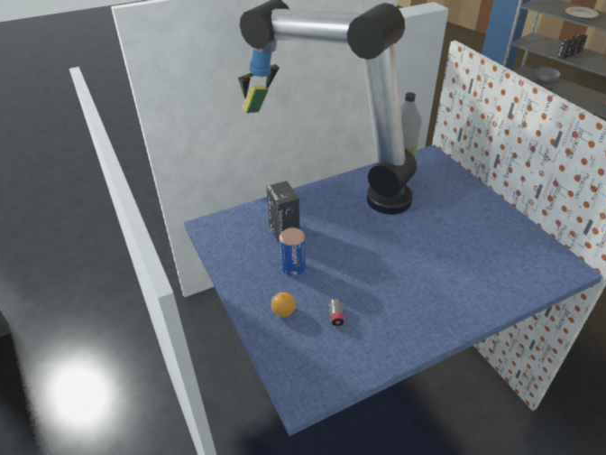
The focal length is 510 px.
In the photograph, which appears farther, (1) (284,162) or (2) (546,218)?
(1) (284,162)

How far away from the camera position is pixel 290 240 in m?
1.321

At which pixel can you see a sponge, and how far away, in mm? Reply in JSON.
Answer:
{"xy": [255, 98], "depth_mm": 1697}

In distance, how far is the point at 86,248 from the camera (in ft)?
8.195

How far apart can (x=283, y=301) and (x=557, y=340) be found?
0.942 meters

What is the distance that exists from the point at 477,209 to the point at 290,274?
0.641m

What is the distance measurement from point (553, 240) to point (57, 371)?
5.970 ft

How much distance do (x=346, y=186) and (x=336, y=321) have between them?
1.892 feet

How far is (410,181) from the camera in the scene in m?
1.684

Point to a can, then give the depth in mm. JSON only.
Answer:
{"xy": [292, 252], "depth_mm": 1330}

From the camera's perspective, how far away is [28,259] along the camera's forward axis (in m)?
2.447

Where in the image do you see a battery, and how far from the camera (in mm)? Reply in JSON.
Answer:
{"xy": [336, 312], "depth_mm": 1255}

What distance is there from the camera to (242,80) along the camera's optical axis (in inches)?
62.84

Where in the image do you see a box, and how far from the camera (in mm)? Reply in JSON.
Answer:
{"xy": [282, 208], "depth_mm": 1397}

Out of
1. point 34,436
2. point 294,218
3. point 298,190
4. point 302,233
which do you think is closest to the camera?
point 302,233

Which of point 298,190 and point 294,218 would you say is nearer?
point 294,218

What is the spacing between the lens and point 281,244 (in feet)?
4.365

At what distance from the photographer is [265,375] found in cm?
116.6

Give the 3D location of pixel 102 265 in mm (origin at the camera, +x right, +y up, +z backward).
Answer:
(-932, -178, -2410)

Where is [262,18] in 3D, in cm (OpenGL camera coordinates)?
(-11.1, 57.8, -142.7)

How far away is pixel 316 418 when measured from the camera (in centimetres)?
109.5
